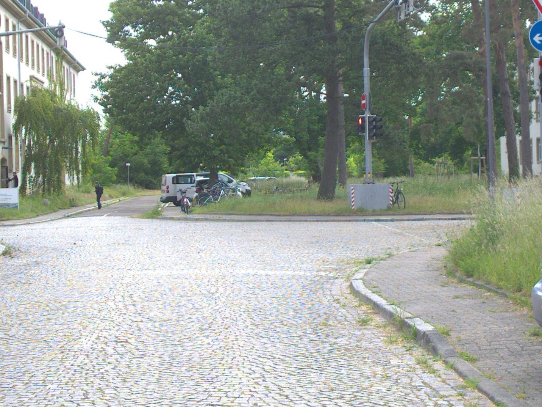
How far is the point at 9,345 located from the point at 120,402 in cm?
328

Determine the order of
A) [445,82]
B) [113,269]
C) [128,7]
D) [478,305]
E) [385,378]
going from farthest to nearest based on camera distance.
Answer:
[128,7]
[445,82]
[113,269]
[478,305]
[385,378]

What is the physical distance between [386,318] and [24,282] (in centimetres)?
718

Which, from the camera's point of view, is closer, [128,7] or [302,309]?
[302,309]

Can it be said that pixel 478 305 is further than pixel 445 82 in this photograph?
No

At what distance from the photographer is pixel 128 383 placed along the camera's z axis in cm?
961

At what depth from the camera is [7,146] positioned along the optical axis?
7101 centimetres

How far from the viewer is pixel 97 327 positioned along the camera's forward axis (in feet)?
43.1

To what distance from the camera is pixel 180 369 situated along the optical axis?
33.8 ft

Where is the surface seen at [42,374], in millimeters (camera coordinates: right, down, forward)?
(-1802, 1340, 10185)

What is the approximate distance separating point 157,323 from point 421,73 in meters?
35.9

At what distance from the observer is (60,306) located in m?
15.3

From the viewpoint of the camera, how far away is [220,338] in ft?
40.0

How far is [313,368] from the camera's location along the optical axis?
10257mm

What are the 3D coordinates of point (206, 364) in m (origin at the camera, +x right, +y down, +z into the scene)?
(-0.52, 1.29, 10.47)

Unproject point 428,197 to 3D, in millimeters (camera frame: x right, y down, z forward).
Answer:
(6322, -224, 52198)

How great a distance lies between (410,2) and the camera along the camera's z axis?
130ft

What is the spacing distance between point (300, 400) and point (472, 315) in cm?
460

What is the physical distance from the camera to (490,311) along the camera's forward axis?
13371 millimetres

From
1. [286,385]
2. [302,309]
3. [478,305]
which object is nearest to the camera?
[286,385]

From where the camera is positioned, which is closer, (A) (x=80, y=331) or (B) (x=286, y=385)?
(B) (x=286, y=385)

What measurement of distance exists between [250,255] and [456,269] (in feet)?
19.9

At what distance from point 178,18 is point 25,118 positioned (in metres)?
17.4
